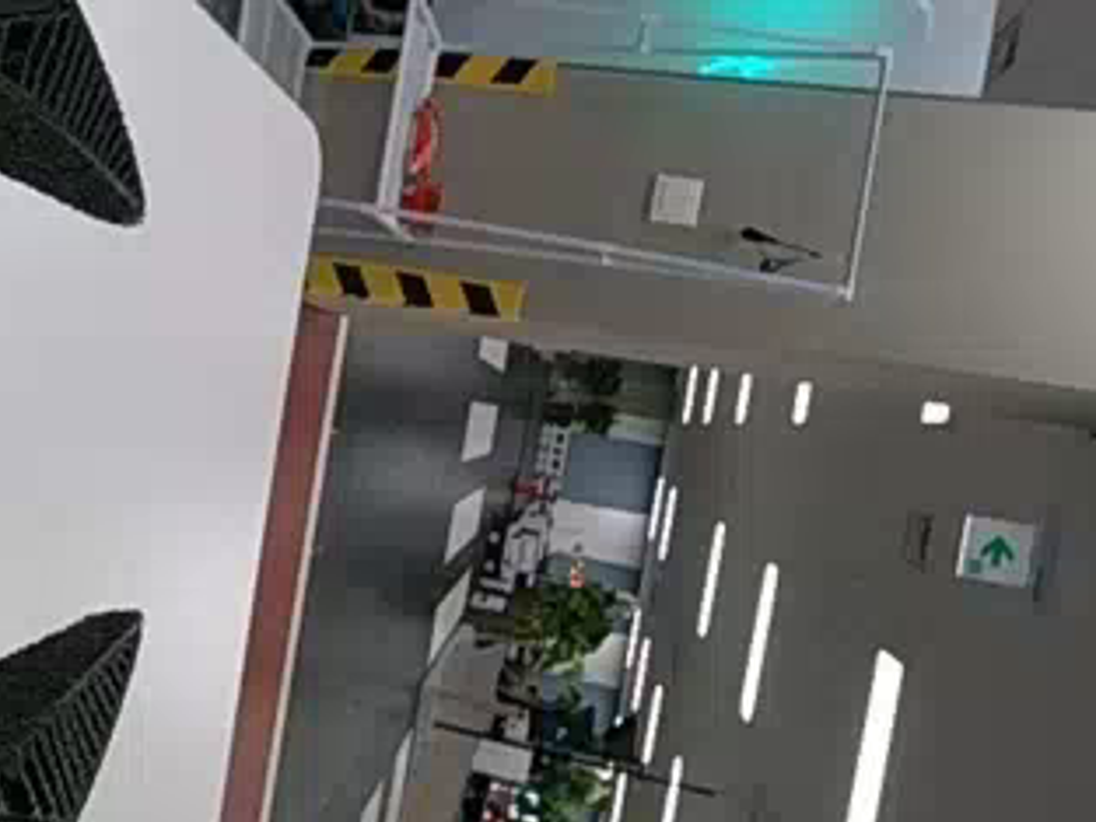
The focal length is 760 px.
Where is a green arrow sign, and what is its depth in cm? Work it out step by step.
Pixel: (999, 554)
Edge pixels: (994, 581), (1003, 518)
Apparent size = sqrt((1003 - 994)^2 + (581 - 518)^2) = 64 px
True size: about 22.9 cm
Distance = focal length * true size / apparent size = 760 * 22.9 / 64 = 271.9 cm
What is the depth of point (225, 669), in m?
0.56
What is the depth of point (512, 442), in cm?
1045.0
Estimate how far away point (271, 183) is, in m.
0.50
